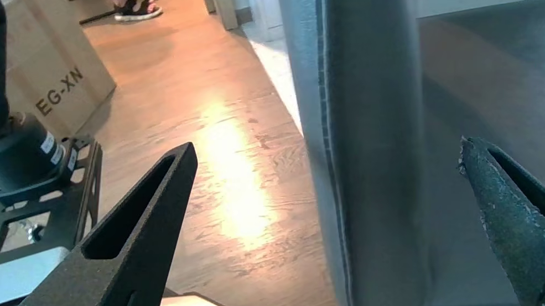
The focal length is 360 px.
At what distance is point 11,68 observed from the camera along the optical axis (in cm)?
117.9

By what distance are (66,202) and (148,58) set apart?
57.89 inches

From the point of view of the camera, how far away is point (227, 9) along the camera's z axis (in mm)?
1811

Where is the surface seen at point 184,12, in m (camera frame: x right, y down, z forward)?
(-0.516, -0.833, 2.151)

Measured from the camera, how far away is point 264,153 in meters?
1.133

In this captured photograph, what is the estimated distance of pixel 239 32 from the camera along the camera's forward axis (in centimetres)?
180.6

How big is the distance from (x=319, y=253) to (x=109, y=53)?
1653mm

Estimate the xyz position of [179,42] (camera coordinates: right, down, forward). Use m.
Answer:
(-0.472, -0.564, 1.862)

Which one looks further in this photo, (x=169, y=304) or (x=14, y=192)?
(x=169, y=304)

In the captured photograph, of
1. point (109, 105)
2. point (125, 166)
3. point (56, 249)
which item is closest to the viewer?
point (56, 249)

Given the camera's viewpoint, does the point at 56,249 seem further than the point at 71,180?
No

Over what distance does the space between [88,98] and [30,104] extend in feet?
0.832

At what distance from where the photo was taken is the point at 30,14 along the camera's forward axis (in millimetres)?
1234

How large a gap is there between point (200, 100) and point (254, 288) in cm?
84.5

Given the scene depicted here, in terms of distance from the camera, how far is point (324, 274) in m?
0.796

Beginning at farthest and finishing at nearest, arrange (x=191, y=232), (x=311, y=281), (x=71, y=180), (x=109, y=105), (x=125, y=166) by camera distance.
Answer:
(x=109, y=105) > (x=125, y=166) > (x=191, y=232) > (x=311, y=281) > (x=71, y=180)

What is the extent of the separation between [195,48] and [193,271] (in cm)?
120.9

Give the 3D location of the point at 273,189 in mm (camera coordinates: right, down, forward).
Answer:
(5, 105, 1016)

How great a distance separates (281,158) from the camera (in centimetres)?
109.4

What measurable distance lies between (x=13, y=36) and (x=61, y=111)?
28.2cm

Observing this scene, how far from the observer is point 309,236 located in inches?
34.34

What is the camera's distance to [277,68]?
4.891 feet

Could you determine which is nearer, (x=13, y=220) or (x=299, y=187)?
(x=13, y=220)
